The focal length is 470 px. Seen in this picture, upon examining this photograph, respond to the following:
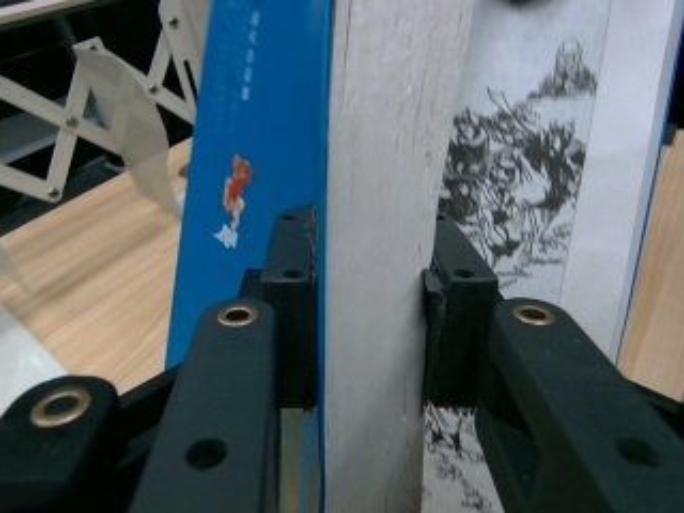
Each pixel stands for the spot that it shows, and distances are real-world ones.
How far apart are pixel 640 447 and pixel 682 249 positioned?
32.8 centimetres

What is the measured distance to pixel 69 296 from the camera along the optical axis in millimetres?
352

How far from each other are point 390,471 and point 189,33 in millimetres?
418

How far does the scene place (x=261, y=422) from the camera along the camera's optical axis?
2.14 inches

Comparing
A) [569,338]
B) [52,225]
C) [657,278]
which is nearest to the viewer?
[569,338]

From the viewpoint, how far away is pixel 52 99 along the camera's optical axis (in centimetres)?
183.2

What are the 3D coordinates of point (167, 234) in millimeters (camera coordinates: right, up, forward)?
(-155, 20, 409)

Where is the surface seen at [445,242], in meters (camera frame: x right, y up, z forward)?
(0.021, 0.003, 0.097)

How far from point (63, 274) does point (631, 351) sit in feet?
1.347

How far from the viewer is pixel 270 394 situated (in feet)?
0.194

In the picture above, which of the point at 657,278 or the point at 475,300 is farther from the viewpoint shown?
the point at 657,278

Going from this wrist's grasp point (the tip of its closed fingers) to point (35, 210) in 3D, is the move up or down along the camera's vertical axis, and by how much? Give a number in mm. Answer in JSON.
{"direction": "up", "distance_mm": 195}

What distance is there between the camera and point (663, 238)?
0.327 metres

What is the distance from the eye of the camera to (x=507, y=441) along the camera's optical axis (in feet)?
0.250

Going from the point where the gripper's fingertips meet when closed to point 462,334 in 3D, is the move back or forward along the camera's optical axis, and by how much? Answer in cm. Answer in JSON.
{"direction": "back", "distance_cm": 2.8}

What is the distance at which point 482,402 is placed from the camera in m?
0.084

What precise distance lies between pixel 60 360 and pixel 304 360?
286 millimetres

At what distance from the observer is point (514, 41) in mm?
143

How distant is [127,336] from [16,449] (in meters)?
0.283

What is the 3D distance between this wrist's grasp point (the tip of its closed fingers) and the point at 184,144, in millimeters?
519

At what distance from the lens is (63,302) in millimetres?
347

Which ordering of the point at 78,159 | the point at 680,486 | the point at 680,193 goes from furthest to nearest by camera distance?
the point at 78,159 > the point at 680,193 > the point at 680,486

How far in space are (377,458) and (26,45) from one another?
2.159m

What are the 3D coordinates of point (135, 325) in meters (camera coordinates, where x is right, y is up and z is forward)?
(-0.144, -0.048, 0.318)

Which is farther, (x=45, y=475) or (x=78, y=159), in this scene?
(x=78, y=159)

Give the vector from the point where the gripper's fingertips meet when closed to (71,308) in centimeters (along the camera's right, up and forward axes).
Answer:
(-20.9, -3.7, 22.8)

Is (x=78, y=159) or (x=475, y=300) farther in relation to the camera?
(x=78, y=159)
